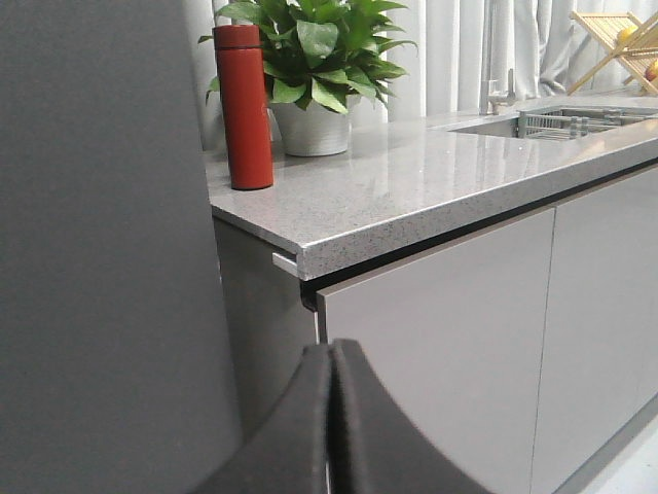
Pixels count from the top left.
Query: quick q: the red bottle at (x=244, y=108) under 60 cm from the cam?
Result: No.
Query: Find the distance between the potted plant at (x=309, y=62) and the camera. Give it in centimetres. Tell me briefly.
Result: The potted plant at (x=309, y=62) sits about 92.1 cm away.
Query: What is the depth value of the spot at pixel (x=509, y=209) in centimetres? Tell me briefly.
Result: Looks like 81.2 cm.
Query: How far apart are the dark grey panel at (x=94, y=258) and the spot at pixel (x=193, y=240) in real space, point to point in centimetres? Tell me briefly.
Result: Looks like 10.0 cm.
